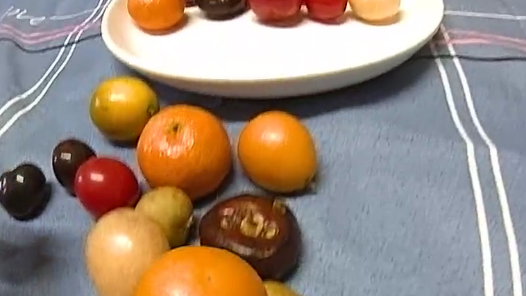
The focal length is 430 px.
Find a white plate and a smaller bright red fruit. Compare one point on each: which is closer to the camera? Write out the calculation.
White plate: at (239, 57), depth ≈ 27.8 cm
Smaller bright red fruit: at (104, 185), depth ≈ 20.0 cm
Compare the depths: 20.0 < 27.8
Closer to the camera: smaller bright red fruit
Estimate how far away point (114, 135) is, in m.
0.24
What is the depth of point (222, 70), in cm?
27.0
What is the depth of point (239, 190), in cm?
20.8
